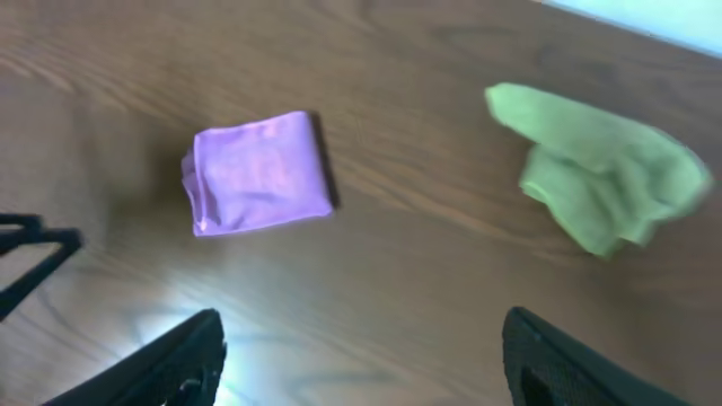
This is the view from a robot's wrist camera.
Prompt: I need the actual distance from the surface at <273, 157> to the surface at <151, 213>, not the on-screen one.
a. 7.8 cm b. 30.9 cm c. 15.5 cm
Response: c. 15.5 cm

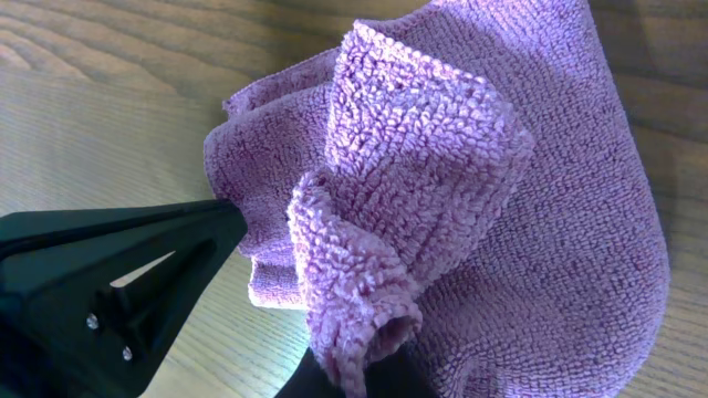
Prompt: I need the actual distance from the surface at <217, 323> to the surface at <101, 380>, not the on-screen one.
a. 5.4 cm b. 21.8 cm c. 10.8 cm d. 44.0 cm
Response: c. 10.8 cm

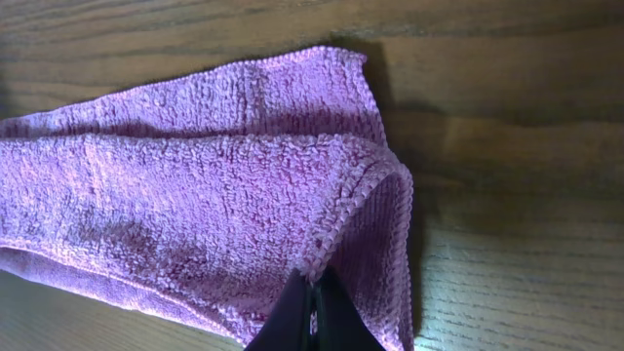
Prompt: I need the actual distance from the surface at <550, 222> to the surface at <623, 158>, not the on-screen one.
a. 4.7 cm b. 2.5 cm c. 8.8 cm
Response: b. 2.5 cm

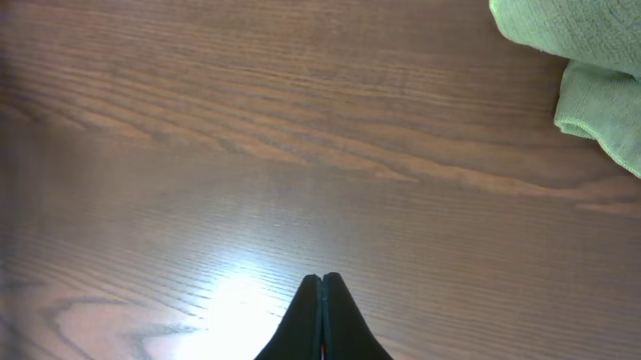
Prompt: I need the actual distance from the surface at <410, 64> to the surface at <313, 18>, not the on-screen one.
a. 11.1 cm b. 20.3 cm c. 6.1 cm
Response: a. 11.1 cm

